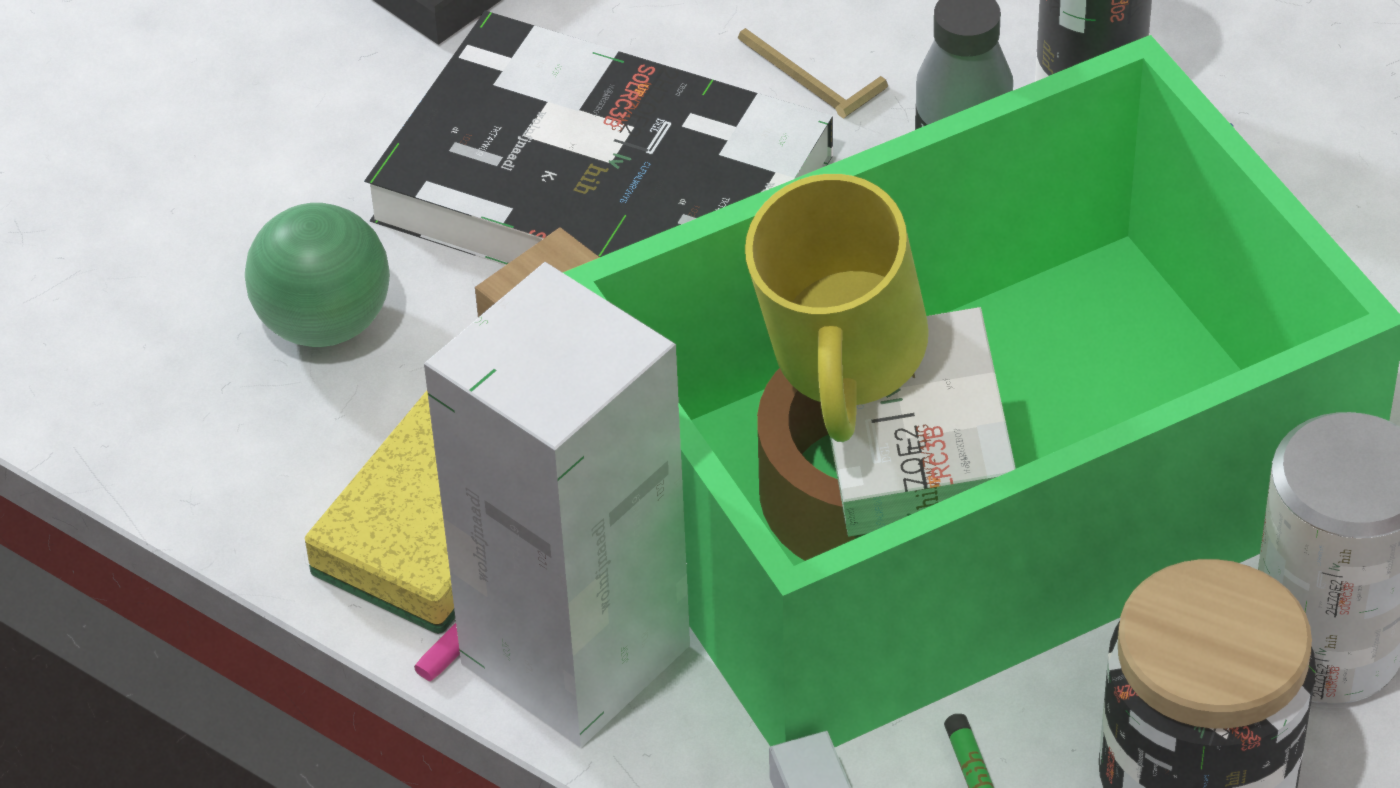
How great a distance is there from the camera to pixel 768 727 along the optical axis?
1.595m

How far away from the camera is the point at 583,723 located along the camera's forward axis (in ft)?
5.231

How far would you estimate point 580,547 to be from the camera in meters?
1.512

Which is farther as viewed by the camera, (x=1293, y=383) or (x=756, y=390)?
(x=756, y=390)

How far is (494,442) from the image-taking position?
4.876 ft

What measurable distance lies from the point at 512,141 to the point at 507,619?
0.313 metres

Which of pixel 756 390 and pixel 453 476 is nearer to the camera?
pixel 453 476

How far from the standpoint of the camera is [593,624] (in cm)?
155.6

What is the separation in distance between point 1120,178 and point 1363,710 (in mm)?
290

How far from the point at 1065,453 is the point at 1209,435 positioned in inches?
2.73

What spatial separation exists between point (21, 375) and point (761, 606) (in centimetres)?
41.4

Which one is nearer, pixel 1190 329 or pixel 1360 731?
pixel 1360 731

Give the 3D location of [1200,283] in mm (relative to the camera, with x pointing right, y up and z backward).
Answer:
(230, 51, -1734)

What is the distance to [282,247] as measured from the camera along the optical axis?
171.5 cm

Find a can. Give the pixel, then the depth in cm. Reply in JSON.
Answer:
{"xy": [1340, 546], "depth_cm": 152.5}

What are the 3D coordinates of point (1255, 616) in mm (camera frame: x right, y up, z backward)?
(223, -89, -1516)

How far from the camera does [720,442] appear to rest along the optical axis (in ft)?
5.612

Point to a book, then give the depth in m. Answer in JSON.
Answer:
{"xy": [579, 146], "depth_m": 1.800}

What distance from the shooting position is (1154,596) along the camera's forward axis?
5.000 ft
